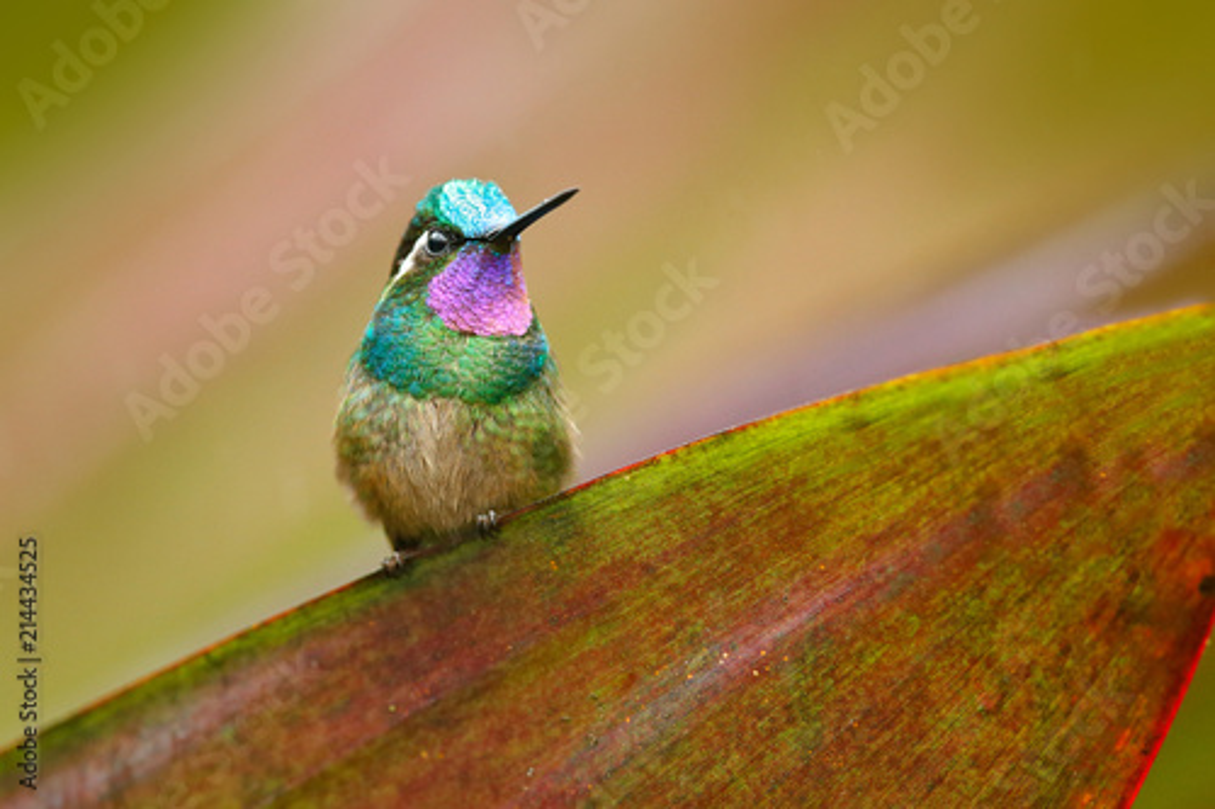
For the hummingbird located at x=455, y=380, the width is 0.036 metres.
